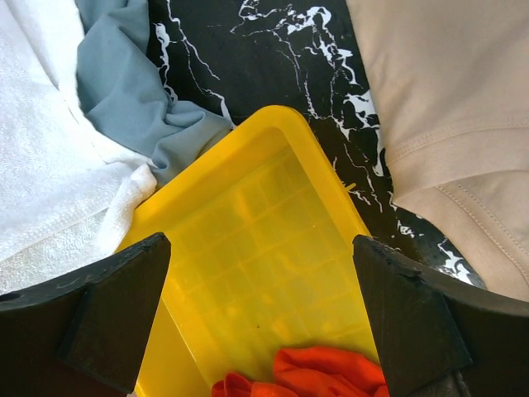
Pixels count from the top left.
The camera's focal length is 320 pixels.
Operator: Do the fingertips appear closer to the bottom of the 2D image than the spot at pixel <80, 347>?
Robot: no
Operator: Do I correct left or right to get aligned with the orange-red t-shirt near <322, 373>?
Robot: right
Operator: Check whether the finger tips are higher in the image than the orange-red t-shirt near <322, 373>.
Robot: yes
